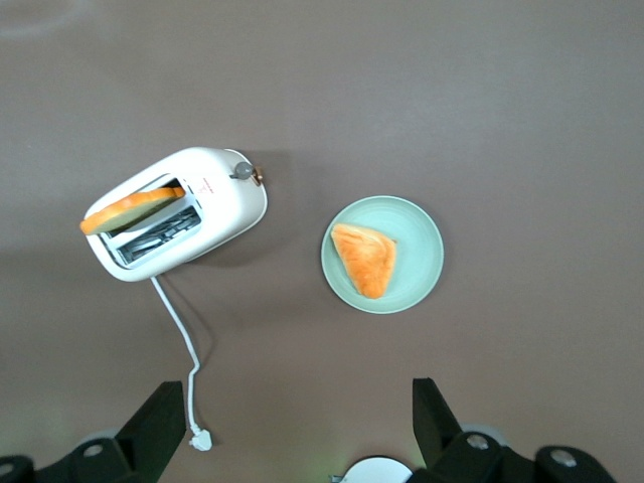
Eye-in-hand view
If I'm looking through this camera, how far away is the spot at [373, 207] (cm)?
~64.4 centimetres
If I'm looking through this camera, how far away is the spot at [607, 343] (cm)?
~65.3 centimetres
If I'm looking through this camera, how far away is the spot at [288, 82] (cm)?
~63.1 centimetres
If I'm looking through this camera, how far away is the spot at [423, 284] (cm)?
~65.4 centimetres
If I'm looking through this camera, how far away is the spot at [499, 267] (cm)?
~64.8 centimetres
